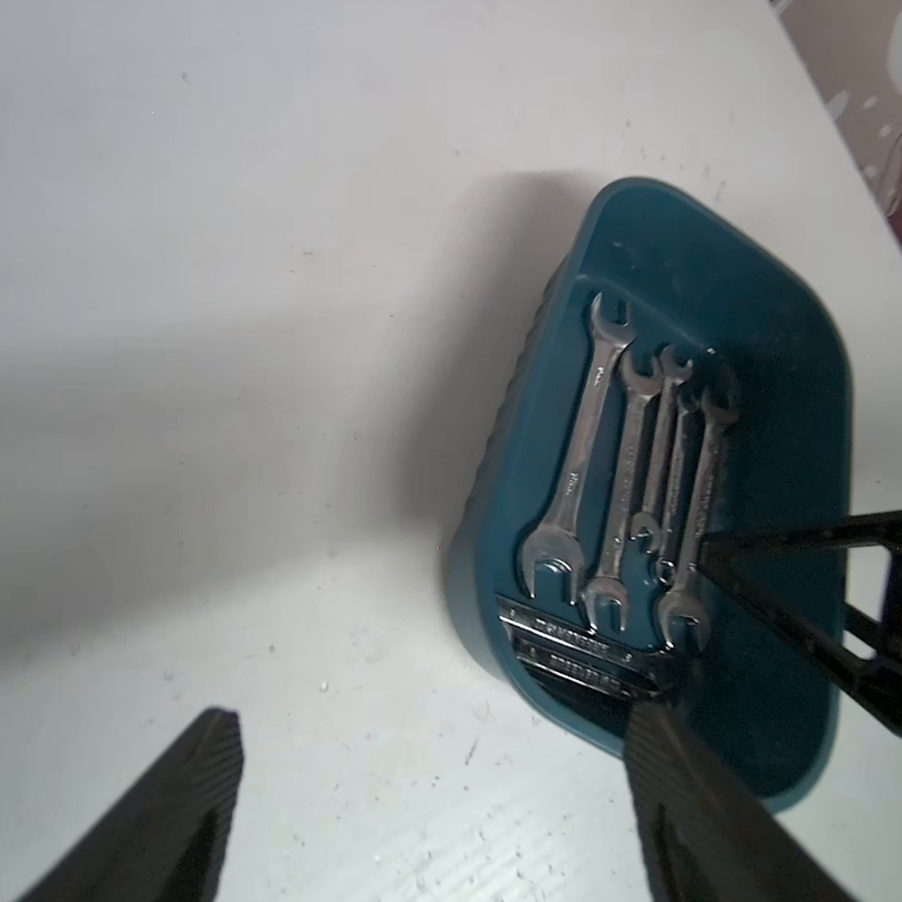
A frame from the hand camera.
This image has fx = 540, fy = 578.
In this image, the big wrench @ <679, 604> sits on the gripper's right.
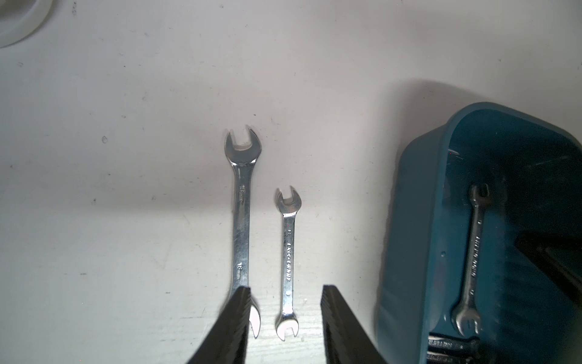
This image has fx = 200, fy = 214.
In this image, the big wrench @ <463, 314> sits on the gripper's right.
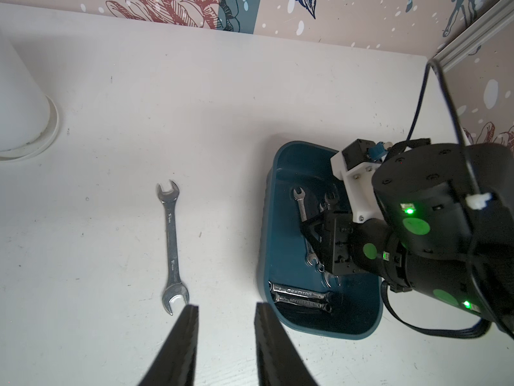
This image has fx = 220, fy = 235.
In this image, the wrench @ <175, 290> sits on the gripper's left.
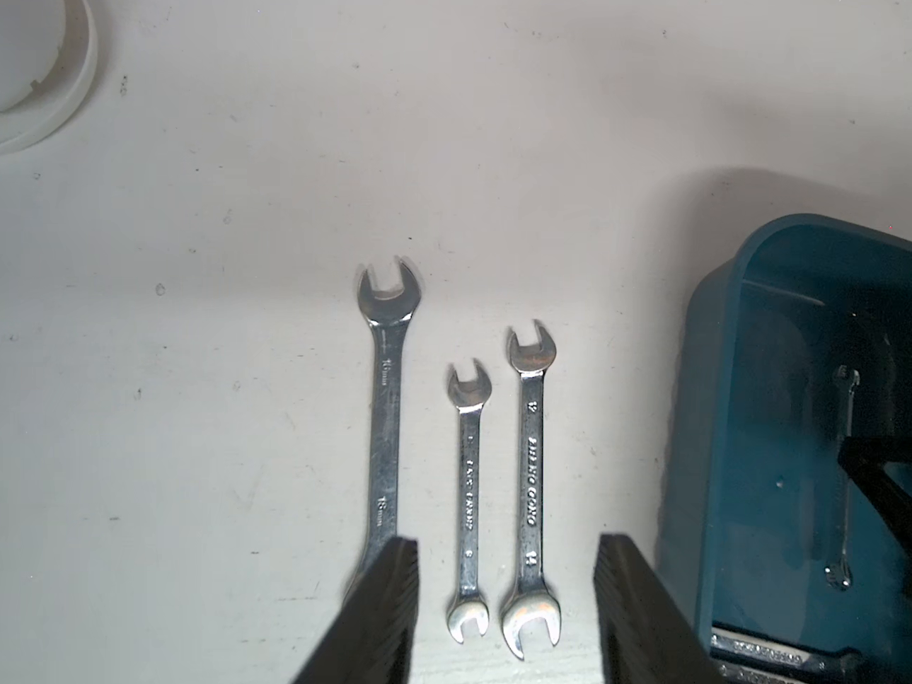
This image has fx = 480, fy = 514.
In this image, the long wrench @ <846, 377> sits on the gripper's right.
